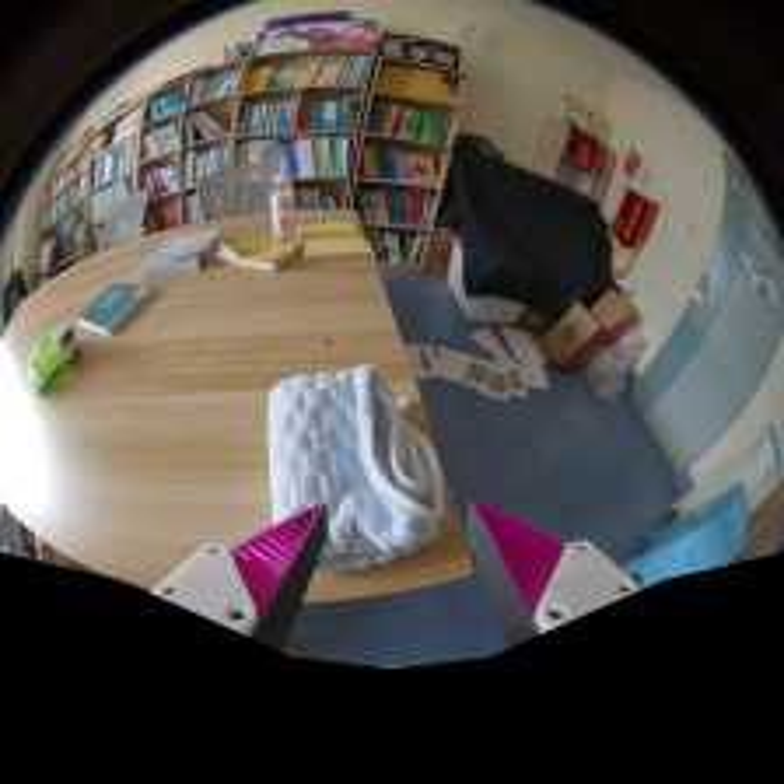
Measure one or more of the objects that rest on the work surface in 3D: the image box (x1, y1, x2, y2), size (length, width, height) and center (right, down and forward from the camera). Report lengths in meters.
- light blue towel: [270, 364, 444, 570], [0.209, 0.177, 0.091], [-0.040, 0.079, 0.322] m

